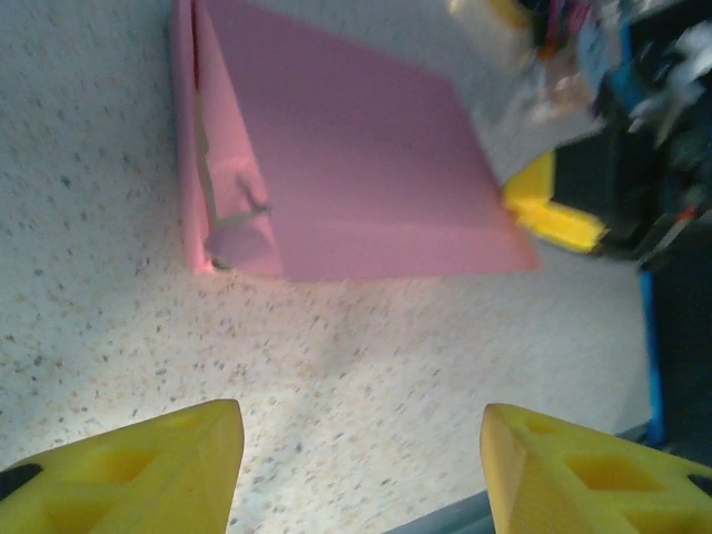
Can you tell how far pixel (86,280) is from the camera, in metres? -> about 0.184 m
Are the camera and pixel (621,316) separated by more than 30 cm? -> yep
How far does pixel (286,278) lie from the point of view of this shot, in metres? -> about 0.148 m
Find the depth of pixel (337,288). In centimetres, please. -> about 27.1 cm
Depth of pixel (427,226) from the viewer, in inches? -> about 8.3 in
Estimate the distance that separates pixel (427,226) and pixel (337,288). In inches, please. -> about 3.3 in
